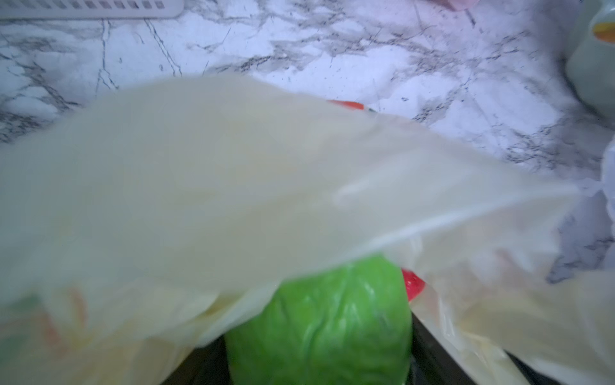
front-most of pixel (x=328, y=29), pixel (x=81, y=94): pixel (x=81, y=94)
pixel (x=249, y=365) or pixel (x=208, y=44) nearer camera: pixel (x=249, y=365)
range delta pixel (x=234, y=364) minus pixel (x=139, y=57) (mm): -133
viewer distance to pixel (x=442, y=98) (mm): 264
